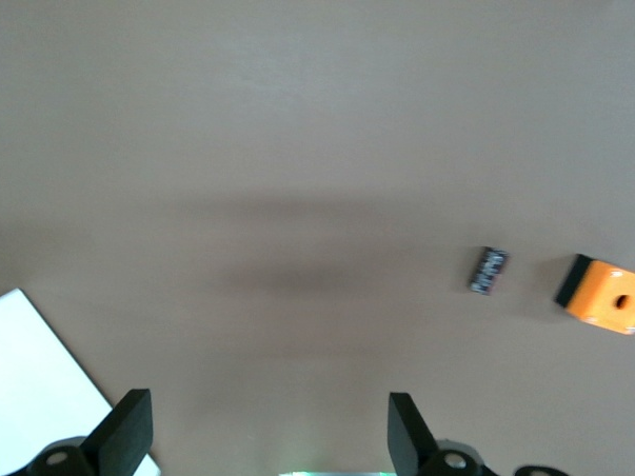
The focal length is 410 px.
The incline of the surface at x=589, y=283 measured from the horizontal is 87°.
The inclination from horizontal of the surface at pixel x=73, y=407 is 90°.
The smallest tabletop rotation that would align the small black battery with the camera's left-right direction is 69°.
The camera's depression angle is 75°.
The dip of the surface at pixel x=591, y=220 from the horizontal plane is 0°.
